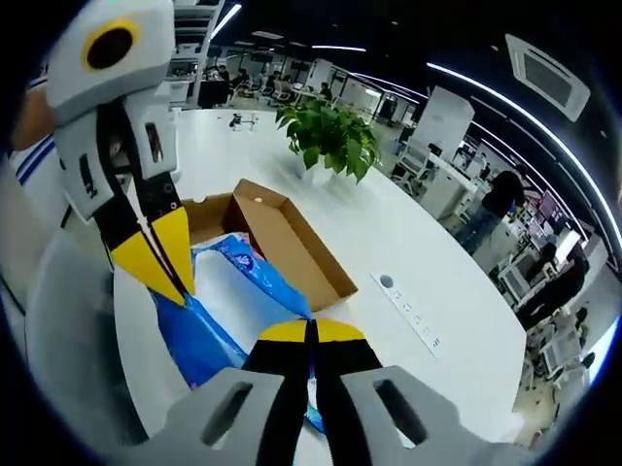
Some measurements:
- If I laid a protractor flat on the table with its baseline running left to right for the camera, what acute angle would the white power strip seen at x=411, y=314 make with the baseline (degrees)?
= 56
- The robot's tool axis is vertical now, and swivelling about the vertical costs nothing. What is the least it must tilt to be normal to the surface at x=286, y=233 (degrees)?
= 29
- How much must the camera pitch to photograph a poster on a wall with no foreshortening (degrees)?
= 40
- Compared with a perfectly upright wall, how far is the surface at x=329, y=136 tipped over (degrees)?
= 5
